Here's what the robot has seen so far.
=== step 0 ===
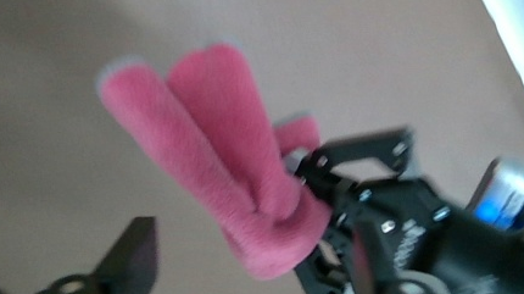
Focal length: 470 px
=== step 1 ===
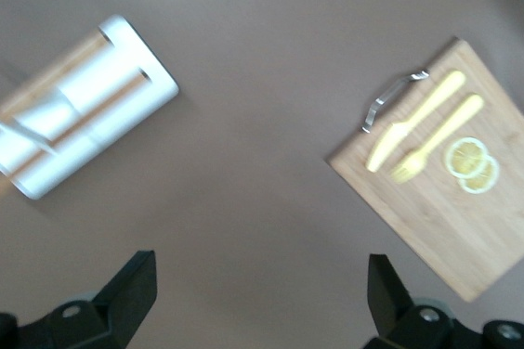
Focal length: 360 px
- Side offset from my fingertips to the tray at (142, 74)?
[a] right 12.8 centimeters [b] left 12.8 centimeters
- b
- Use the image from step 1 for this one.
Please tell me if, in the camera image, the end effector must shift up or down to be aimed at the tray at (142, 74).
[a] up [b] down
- a
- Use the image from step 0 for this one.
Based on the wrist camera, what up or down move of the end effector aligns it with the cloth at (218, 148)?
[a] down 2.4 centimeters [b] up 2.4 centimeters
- b
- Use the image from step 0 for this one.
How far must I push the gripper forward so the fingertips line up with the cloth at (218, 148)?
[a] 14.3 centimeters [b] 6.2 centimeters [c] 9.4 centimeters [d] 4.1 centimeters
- b
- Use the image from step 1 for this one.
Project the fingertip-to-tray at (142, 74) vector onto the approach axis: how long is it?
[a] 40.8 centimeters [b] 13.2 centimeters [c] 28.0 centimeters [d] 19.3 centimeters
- d
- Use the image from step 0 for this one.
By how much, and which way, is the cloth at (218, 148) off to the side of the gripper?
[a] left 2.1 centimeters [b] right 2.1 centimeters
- a
